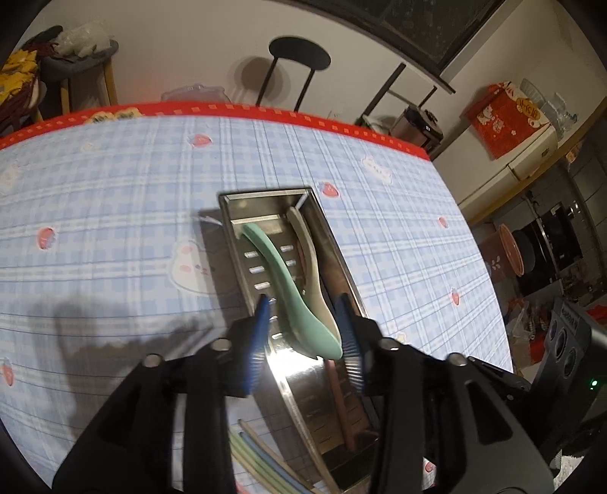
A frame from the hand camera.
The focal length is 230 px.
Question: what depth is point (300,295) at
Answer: 21.7 cm

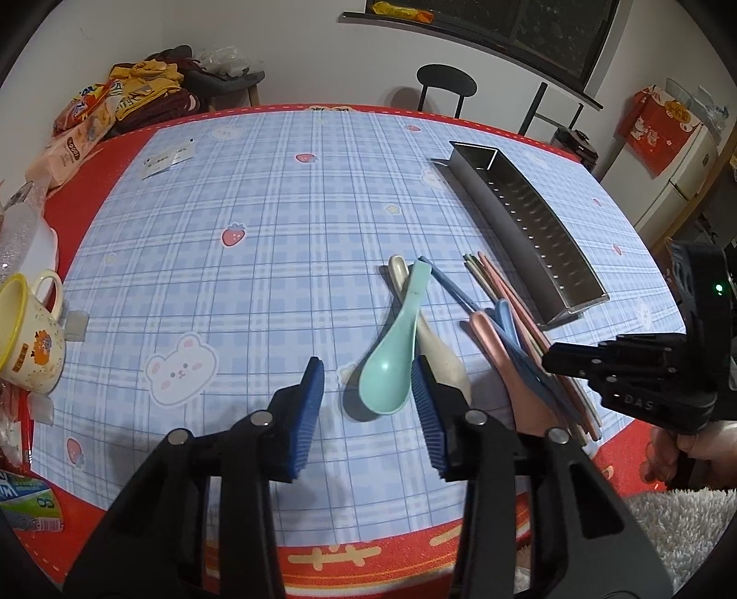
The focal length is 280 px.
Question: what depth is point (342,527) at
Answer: 14.1 cm

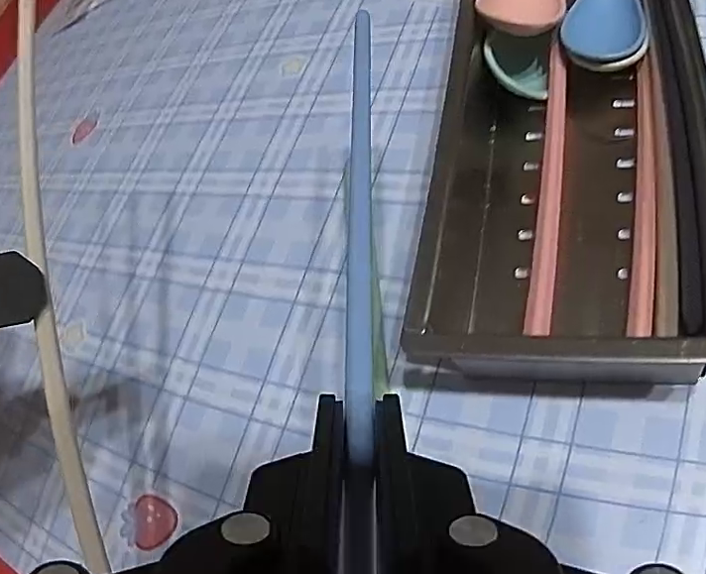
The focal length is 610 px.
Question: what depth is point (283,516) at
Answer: 8.6 cm

